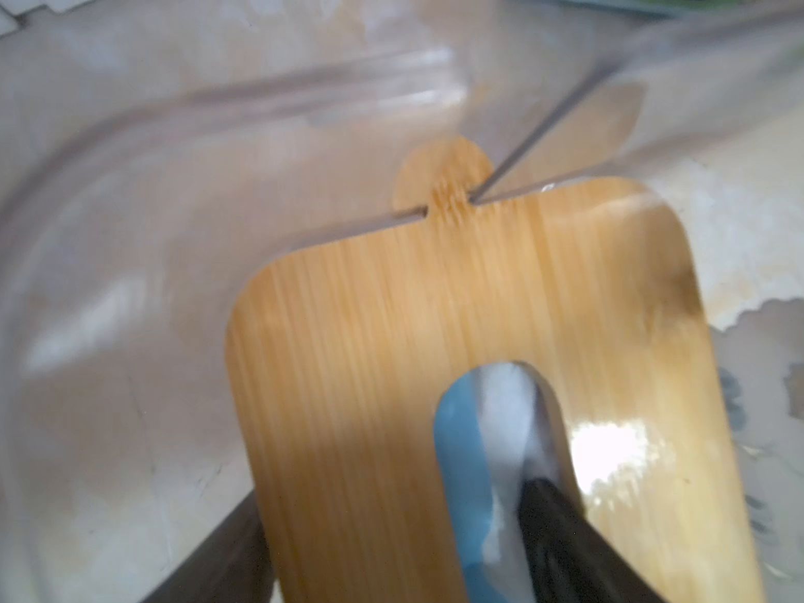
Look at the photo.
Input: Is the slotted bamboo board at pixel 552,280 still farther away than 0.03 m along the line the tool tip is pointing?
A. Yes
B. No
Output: B. No
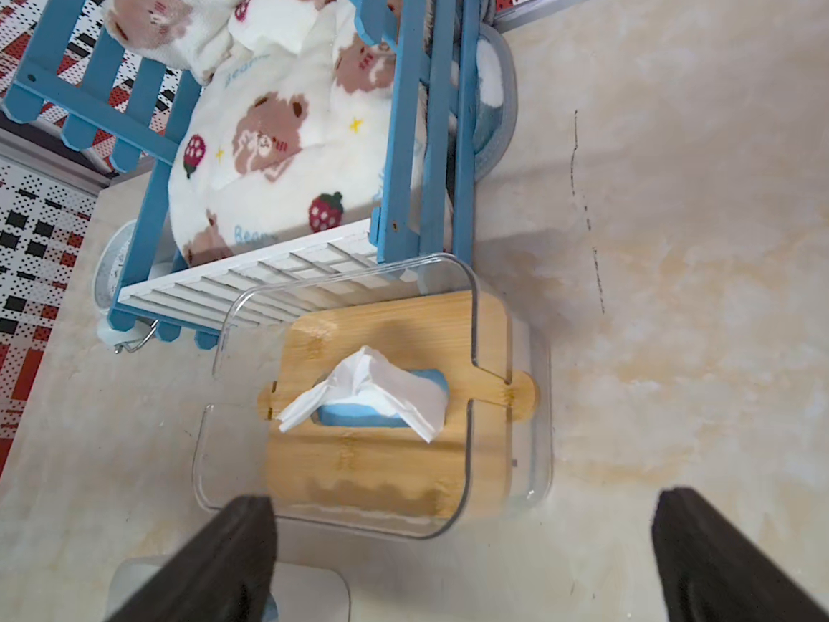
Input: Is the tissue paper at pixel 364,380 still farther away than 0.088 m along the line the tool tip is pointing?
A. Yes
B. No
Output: A. Yes
